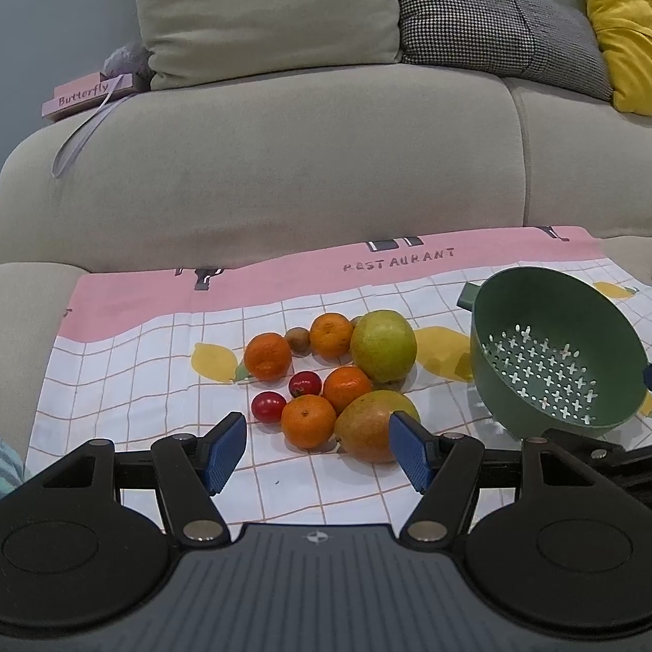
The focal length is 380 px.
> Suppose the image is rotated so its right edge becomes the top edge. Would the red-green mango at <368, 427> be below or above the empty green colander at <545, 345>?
below
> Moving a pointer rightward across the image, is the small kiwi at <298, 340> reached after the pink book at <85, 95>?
yes
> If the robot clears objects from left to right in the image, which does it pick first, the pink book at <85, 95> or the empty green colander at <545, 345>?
the pink book
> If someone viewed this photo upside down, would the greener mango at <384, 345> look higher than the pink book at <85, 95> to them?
yes
